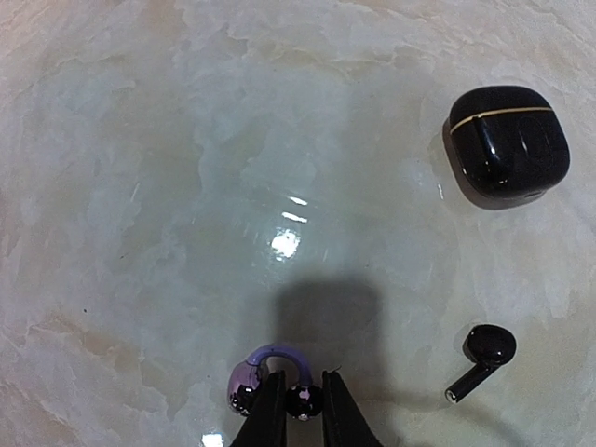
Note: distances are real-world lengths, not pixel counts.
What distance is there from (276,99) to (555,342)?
0.514 feet

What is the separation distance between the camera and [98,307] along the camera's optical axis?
10.4 centimetres

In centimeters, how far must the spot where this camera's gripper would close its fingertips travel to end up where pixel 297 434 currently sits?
2.2

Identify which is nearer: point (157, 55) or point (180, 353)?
point (180, 353)

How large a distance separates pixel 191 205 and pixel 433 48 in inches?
5.07

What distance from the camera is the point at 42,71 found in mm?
130

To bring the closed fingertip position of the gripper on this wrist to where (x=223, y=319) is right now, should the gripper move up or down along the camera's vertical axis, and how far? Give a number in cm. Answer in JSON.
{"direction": "up", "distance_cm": 1.9}

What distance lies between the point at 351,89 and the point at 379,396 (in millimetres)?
117

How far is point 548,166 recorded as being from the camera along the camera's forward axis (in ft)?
0.30

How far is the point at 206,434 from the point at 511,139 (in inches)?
5.99

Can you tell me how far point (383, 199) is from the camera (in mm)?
111

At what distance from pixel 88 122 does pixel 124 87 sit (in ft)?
0.08

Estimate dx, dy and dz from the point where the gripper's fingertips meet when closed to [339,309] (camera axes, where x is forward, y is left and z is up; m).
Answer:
(0.010, -0.012, 0.023)

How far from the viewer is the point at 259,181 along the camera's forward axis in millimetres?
113

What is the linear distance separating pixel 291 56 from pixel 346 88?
0.03 metres

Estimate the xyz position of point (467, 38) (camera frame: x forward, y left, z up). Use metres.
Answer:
(0.128, -0.086, 0.094)

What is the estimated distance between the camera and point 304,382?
94mm

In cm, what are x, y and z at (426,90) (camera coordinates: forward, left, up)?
(12.1, -5.4, 5.6)

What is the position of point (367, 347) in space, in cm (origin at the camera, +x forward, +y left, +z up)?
(10.1, -2.3, -4.3)

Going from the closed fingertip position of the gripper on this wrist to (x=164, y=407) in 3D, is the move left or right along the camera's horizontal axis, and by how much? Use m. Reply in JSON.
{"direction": "left", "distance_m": 0.051}

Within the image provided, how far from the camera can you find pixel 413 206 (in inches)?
4.35

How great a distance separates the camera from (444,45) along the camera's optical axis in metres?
0.13

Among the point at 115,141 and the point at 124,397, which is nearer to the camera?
the point at 124,397

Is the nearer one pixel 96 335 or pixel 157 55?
pixel 96 335

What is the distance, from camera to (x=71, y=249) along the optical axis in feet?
0.36
